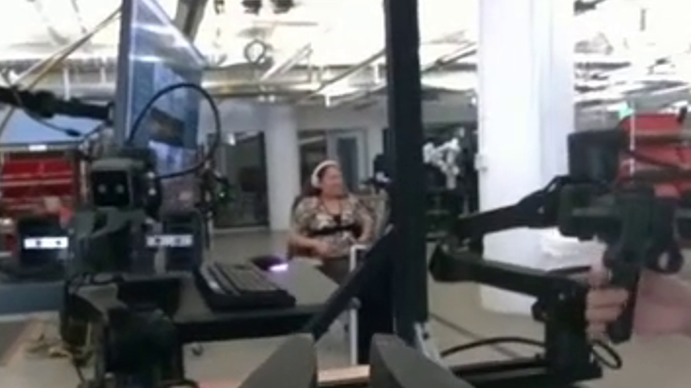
### distance camera the surface at (359,8)
I need it in metres.
5.57 m

### What's the distance from my viewpoint to the surface at (149,144), in metres?
1.24 m

### Checking: how far is the surface at (128,339) from my camera right now, in metres?
0.72 m

